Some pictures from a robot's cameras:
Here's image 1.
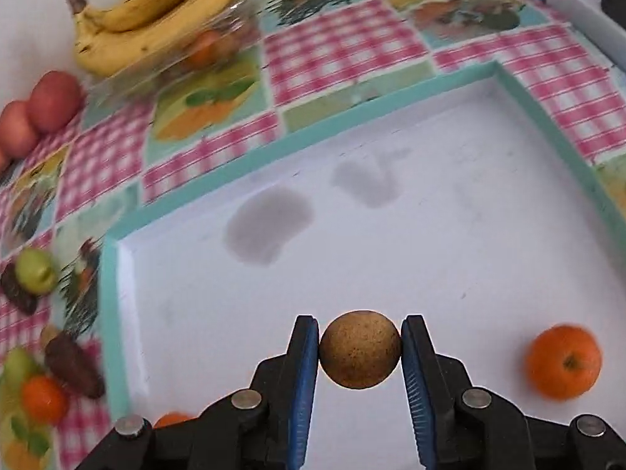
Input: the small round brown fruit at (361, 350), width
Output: around 2.3 cm
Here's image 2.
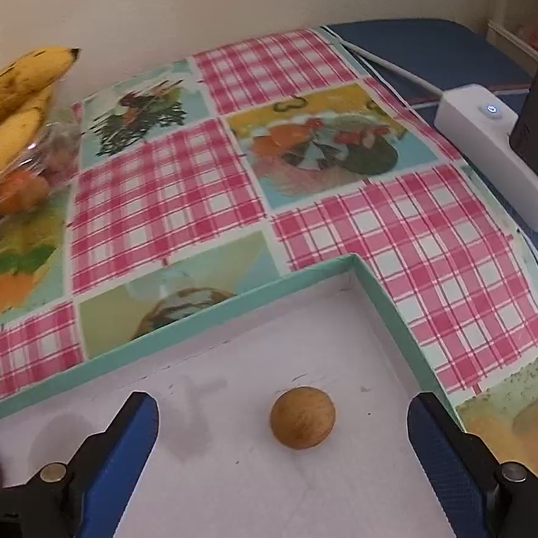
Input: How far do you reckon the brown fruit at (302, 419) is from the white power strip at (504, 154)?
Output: around 19.2 cm
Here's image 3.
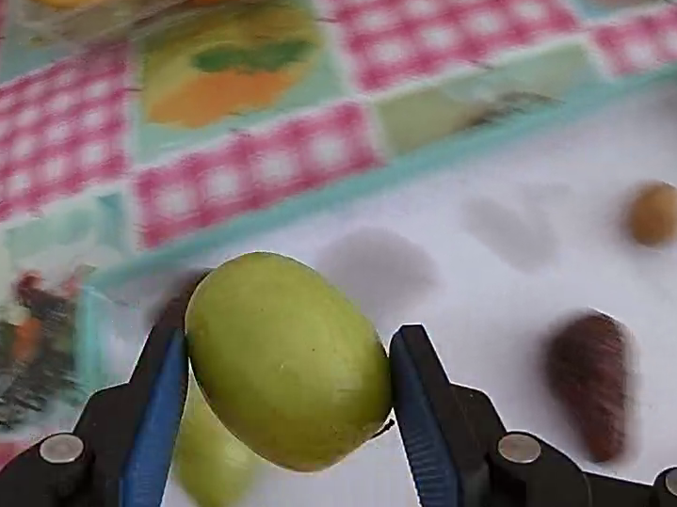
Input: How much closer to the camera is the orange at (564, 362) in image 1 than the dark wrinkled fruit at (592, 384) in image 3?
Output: 2.4 cm
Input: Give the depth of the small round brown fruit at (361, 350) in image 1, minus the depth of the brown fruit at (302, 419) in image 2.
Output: -3.2 cm
